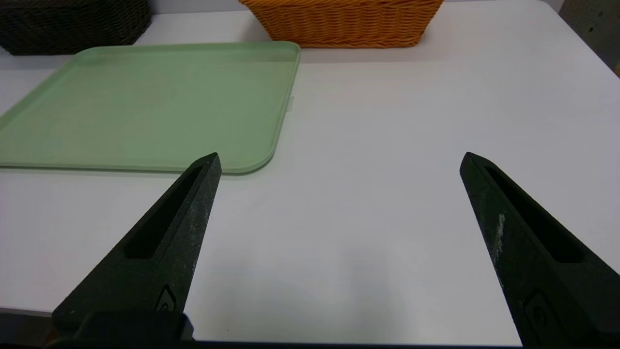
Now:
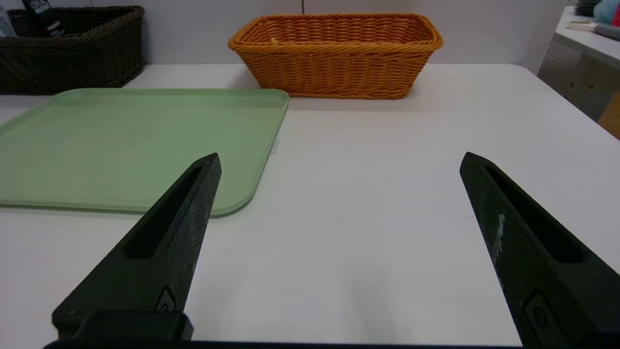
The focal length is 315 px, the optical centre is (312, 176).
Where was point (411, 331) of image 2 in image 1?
[412, 266]
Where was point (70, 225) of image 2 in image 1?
[119, 184]
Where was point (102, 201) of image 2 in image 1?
[141, 162]
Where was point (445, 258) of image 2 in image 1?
[444, 206]
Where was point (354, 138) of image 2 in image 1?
[365, 92]
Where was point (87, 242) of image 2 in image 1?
[137, 199]
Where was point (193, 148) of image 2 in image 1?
[214, 107]
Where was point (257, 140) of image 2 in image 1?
[273, 97]
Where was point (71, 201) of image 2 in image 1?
[115, 163]
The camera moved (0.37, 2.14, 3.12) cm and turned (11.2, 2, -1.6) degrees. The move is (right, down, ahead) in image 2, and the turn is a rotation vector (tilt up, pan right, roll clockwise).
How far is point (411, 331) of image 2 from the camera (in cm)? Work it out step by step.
Same point in image 1: (412, 266)
Lens distortion: small
Corrected for the turn = (412, 266) rotated by (-11.2, -2, 1.6) degrees = (404, 339)
Shift in y = 339 - 331 = 8 px, too small to triangulate
Estimated depth ≈ 19.8 cm
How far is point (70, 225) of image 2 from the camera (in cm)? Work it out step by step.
Same point in image 1: (119, 184)
Lens distortion: small
Corrected for the turn = (119, 184) rotated by (-11.2, -2, 1.6) degrees = (98, 242)
Shift in x = 98 - 70 = 28 px
Pixels from centre = 98 - 312 = -214 px
Depth = (focal length * move right - pixels from centre * move ahead) / shift = (315 * 0.37 - (-214) * 3.12) / 28 = (116.55 - (-667.68)) / 28 = 784.23 / 28 = 28.0 cm
